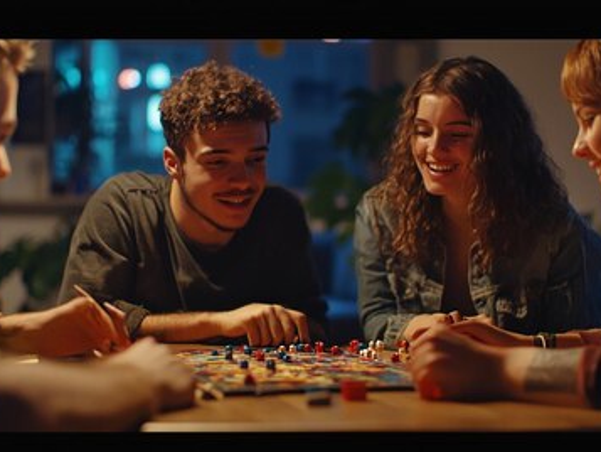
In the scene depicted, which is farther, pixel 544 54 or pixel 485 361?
pixel 544 54

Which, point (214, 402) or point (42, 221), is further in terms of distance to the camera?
point (42, 221)

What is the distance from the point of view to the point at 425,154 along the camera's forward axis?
2512 millimetres

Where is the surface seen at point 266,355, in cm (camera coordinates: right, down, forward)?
(-7, 25, 215)

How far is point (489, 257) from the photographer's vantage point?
8.12ft

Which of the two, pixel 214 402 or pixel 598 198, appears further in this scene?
pixel 598 198

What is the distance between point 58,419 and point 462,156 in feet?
4.33

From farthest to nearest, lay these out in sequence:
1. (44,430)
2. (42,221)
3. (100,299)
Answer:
(42,221)
(100,299)
(44,430)

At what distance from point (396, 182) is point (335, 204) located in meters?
2.23

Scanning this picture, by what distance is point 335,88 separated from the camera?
618 centimetres

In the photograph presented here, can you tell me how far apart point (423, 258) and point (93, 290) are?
2.53ft

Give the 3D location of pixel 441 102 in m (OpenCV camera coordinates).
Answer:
(0.32, -0.28, 2.47)

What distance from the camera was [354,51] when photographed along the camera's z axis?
6.04 m

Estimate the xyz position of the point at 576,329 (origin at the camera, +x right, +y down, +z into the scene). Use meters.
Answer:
(0.63, 0.23, 2.46)

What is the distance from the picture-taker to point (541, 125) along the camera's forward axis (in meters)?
2.84

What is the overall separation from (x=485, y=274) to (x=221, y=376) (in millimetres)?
857

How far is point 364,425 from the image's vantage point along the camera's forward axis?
1504mm

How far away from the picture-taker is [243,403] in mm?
1664

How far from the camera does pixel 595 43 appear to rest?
1.82 m

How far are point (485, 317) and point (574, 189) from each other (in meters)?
0.68

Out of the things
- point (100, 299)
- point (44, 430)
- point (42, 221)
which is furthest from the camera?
point (42, 221)

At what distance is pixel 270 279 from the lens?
270 cm

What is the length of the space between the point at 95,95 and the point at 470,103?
360cm
